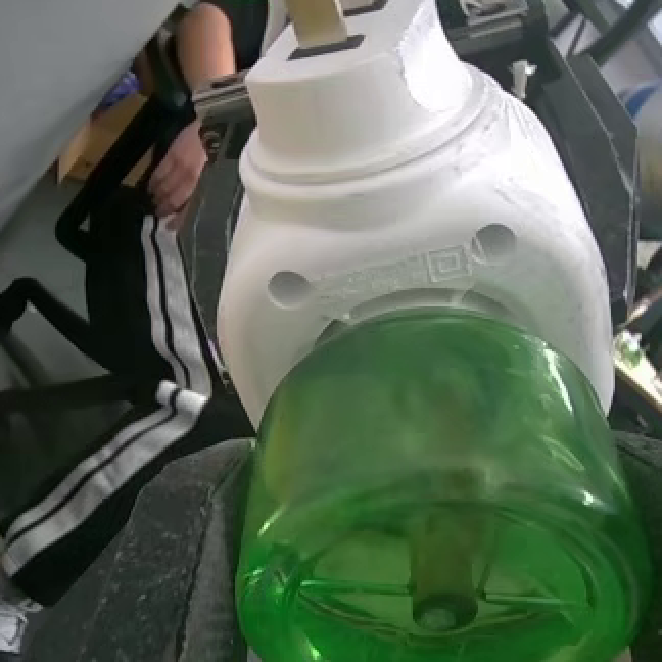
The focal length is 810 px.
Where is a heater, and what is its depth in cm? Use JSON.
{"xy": [405, 217], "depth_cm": 9.6}
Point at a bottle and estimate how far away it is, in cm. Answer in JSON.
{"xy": [426, 524], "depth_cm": 7.6}
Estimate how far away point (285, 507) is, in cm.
7.6
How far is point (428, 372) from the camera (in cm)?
8.7
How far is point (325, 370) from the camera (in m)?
0.088
